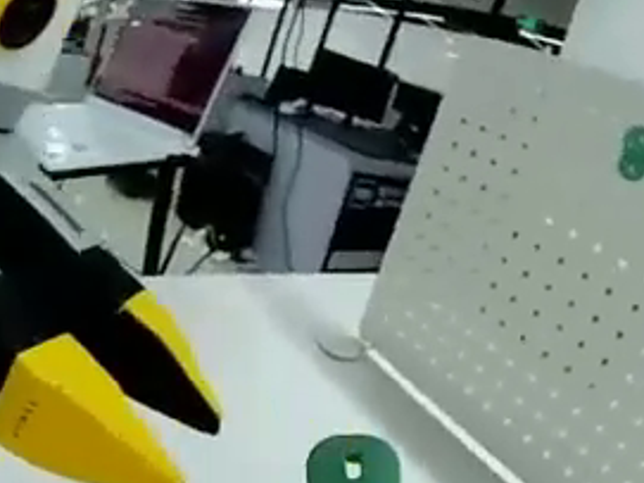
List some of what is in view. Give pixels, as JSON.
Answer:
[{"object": "green hook", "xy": [355, 472]}]

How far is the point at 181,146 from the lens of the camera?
0.734 m

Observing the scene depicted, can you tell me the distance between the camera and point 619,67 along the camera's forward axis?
2236 mm

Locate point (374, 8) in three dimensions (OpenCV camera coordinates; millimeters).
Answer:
(497, -2388, 4726)

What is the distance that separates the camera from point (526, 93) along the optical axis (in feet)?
1.385

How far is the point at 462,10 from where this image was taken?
388.7 cm

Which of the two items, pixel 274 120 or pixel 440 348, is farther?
pixel 274 120

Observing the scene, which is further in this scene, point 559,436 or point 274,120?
point 274,120

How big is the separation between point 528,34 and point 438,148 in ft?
11.576

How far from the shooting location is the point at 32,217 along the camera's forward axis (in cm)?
13.8

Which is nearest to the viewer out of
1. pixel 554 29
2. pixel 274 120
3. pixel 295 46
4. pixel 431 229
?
pixel 431 229

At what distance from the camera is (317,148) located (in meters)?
2.387

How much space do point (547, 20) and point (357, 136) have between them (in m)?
1.947

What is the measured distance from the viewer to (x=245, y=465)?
1.173 feet

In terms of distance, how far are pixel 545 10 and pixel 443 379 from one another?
371.8 centimetres

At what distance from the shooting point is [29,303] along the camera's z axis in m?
0.107

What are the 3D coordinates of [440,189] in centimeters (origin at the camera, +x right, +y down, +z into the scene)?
(12.0, -5.4, 50.1)

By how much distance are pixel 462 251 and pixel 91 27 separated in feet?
14.567
